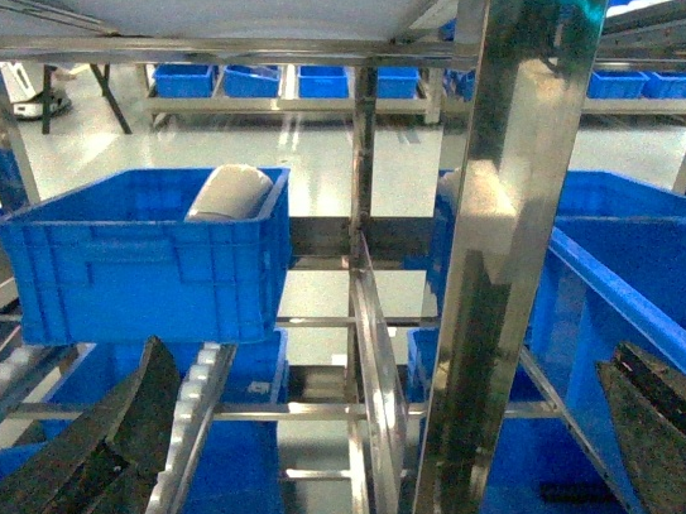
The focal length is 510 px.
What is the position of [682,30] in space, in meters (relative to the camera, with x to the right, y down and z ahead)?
(0.271, -0.181, 0.398)

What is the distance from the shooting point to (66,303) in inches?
24.93

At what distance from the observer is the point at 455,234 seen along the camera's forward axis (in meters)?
0.197

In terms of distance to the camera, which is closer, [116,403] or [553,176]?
[116,403]

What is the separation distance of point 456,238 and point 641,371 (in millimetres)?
113

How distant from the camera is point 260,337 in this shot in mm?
662

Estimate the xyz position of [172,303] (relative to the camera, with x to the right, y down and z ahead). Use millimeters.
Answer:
(-213, 58, 638)

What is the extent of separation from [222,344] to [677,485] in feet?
2.149

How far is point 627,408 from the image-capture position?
3.60 inches

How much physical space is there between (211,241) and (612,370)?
0.553 meters

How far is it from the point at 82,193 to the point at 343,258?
0.485 meters

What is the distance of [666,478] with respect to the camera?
3.19 inches

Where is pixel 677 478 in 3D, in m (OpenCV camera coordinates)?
(0.052, 0.035, 0.078)

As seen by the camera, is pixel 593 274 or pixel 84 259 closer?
pixel 593 274

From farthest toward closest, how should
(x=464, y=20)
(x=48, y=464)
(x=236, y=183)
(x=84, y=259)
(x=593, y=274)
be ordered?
(x=236, y=183), (x=84, y=259), (x=593, y=274), (x=464, y=20), (x=48, y=464)

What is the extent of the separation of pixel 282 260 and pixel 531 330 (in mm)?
426

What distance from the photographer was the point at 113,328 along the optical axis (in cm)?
64.8

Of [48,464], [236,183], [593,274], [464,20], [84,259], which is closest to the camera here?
[48,464]

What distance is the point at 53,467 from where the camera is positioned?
0.235ft

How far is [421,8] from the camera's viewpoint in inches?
9.71

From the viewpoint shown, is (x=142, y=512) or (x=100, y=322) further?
(x=100, y=322)

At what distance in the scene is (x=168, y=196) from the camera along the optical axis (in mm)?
1019

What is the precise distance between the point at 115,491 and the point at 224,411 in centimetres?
57.2
